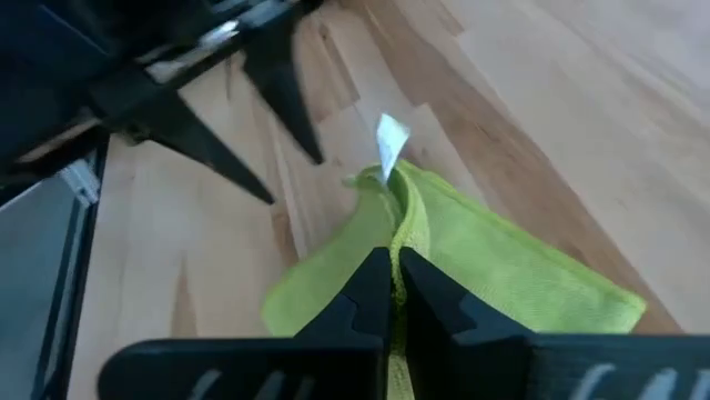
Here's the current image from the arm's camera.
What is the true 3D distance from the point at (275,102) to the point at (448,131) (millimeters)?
roughly 132 mm
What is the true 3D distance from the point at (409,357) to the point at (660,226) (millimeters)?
roughly 165 mm
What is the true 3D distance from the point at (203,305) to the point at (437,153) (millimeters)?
roughly 204 mm
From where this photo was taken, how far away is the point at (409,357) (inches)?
3.4 in, roughly.
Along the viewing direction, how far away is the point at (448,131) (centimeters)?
It's 25.0 cm away.
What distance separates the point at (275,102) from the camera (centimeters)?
About 16.2 cm.
